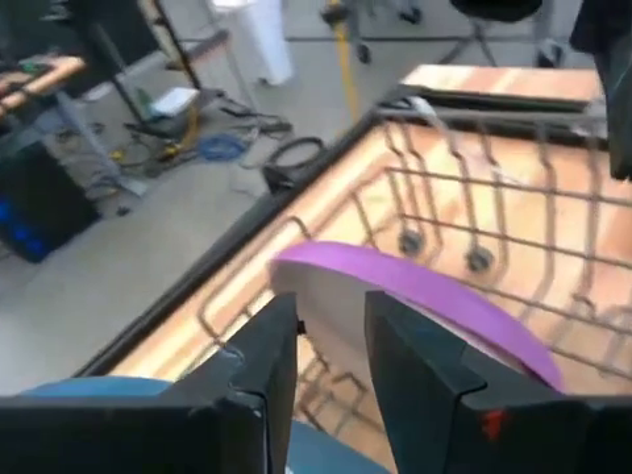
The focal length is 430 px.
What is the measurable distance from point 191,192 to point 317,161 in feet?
6.313

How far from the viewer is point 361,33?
10.008ft

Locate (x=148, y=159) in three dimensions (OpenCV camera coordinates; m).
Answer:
(-1.133, -0.519, 2.815)

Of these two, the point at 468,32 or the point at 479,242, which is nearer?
the point at 479,242

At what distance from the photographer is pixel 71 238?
237.8 centimetres

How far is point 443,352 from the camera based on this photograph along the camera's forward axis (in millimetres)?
74

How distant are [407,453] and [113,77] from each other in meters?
3.072

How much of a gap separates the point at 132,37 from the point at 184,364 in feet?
9.188

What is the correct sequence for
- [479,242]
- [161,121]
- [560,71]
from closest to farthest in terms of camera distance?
[479,242] → [560,71] → [161,121]

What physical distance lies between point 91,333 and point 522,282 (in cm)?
182.5

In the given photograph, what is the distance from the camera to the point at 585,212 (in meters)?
0.462

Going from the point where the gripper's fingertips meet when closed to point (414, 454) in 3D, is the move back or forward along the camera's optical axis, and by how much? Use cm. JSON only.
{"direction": "back", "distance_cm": 3.4}

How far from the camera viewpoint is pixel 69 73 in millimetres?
1987

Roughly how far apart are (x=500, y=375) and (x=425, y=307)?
0.127 m

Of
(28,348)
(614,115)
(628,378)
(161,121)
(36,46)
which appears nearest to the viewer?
(614,115)

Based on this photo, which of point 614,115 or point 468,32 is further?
point 468,32

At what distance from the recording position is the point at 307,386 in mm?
396

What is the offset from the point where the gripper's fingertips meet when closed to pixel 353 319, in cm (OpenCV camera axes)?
(1.6, 2.5, 12.5)

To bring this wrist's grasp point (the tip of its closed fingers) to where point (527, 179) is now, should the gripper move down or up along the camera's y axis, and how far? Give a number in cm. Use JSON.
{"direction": "up", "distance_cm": 8.9}

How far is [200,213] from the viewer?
7.388 feet

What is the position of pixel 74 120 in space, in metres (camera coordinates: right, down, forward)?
(-1.373, -0.662, 2.341)

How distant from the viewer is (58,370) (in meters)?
1.654

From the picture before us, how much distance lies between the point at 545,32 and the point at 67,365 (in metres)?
2.585

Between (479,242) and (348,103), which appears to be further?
(348,103)

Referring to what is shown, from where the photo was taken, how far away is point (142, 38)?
2703 millimetres

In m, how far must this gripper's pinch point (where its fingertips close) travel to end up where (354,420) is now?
0.293

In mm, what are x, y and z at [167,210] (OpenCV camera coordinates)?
(-838, -152, 2367)
